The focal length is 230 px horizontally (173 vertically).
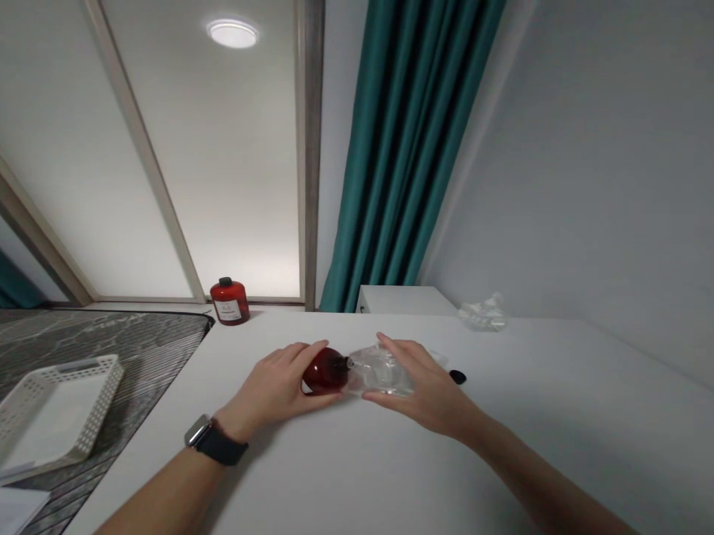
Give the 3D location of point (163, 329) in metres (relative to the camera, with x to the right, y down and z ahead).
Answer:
(-0.660, 0.286, 0.689)

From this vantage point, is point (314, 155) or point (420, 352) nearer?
point (420, 352)

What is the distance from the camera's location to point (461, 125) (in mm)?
936

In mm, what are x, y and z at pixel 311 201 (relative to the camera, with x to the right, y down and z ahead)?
(-235, -442, 1166)

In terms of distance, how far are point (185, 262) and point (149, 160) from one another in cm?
80.4

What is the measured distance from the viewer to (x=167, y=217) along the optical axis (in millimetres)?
1214

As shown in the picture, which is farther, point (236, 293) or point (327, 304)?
point (327, 304)

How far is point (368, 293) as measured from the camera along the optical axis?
49.93 inches

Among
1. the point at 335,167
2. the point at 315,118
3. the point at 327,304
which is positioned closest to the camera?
the point at 315,118

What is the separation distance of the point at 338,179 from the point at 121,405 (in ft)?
4.465

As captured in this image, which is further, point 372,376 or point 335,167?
point 335,167

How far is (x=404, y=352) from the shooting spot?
0.304 metres

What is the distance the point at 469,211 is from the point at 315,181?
77.0cm

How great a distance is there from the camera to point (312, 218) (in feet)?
3.952

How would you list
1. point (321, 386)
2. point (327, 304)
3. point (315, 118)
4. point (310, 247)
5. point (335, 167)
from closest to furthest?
point (321, 386), point (315, 118), point (335, 167), point (310, 247), point (327, 304)

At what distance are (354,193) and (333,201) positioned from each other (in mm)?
255

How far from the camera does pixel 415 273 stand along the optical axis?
1.413 m

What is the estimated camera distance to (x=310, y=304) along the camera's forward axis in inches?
62.20

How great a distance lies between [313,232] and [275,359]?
105.3 cm

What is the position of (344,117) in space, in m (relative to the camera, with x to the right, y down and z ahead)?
(-0.060, -0.862, 1.032)

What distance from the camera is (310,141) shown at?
1013mm

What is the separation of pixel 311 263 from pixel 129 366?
99.6cm

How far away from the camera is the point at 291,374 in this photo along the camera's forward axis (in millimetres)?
275
